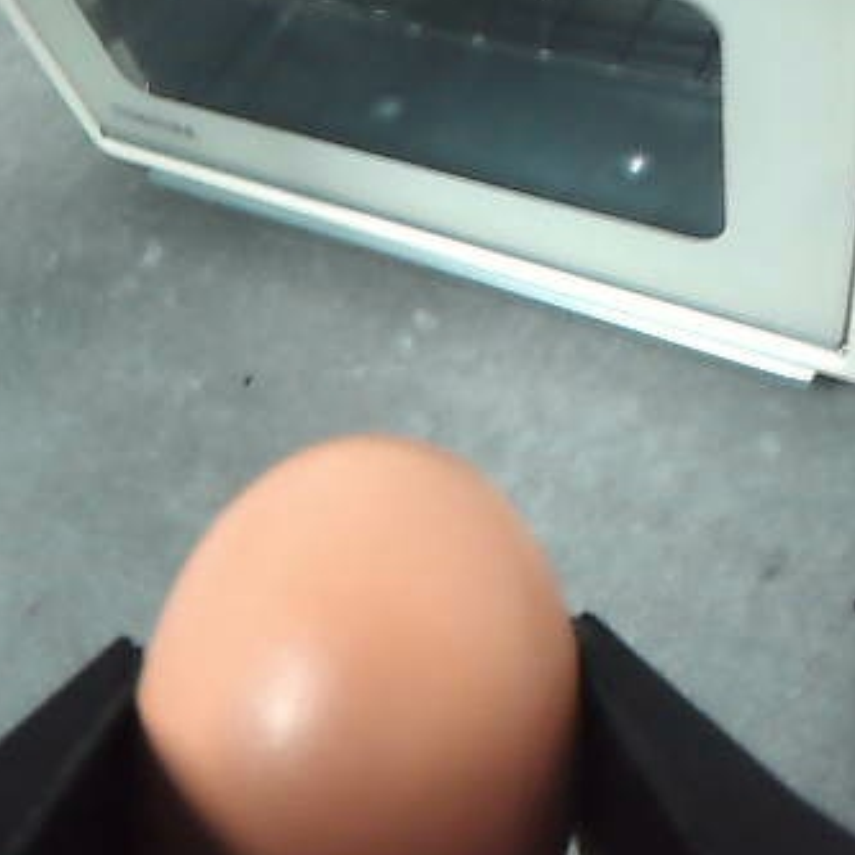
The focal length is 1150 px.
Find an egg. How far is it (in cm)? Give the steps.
Pixel: (360, 691)
Endpoints: (142, 721), (576, 721)
Size in the image = 576 - 142 = 434 px
Actual size ≈ 3.8 cm
Depth = focal length * actual size / size in the image = 1150 * 3.8 / 434 = 10.1 cm
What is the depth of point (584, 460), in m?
0.374
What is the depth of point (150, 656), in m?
0.109
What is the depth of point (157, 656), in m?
0.106
